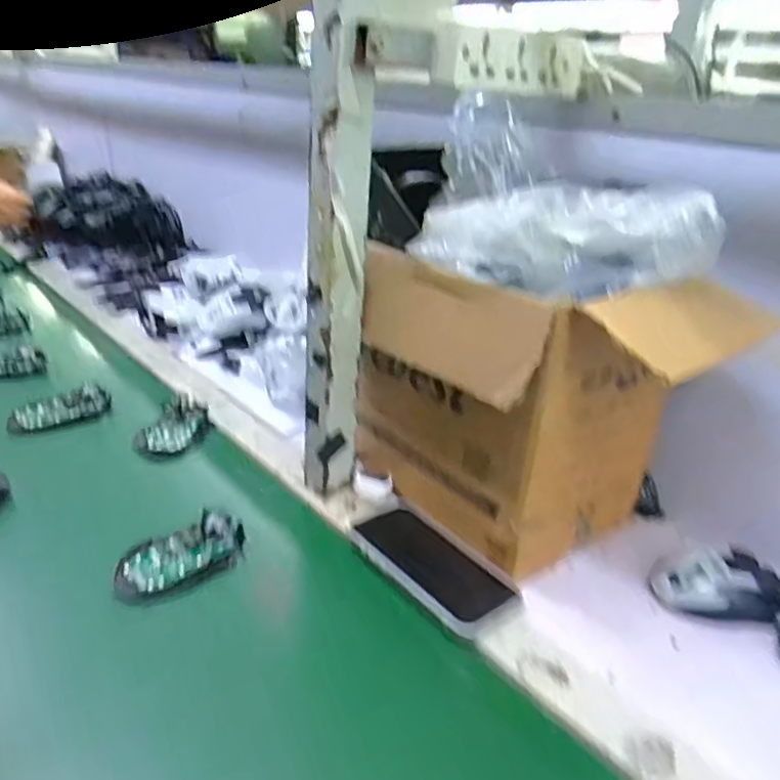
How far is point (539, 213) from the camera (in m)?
0.46
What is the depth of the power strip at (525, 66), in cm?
55.6
